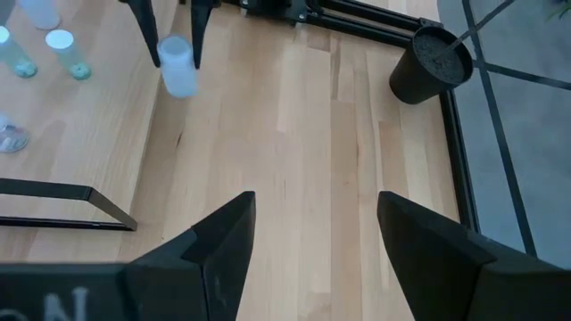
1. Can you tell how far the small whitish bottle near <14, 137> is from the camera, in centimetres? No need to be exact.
Around 31 cm.
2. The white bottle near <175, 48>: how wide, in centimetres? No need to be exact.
About 3 cm, judging by the image.
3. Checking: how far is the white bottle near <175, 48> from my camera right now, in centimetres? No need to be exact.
Roughly 26 cm.
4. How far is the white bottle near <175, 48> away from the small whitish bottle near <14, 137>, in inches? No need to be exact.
I get 9 in.
